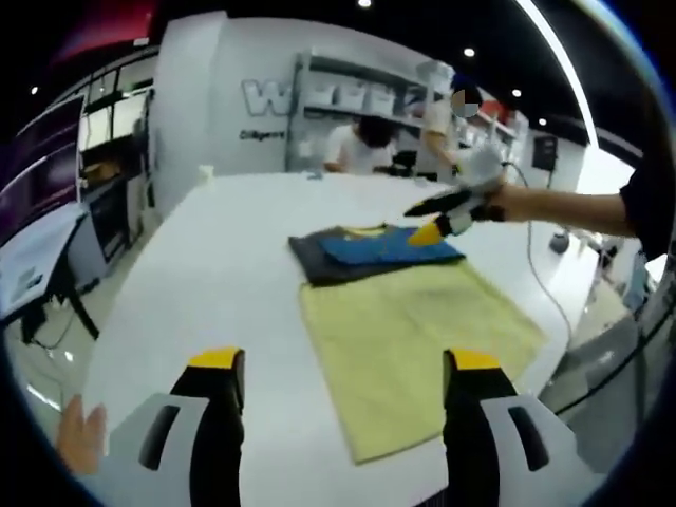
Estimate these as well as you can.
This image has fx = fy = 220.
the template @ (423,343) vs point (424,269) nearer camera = The template @ (423,343)
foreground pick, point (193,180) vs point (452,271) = Point (452,271)
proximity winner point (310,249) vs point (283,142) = Point (310,249)
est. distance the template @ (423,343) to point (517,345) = 16.8 cm
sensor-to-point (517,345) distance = 24.5 cm
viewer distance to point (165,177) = 178.8 cm
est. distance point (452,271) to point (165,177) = 270.4 cm
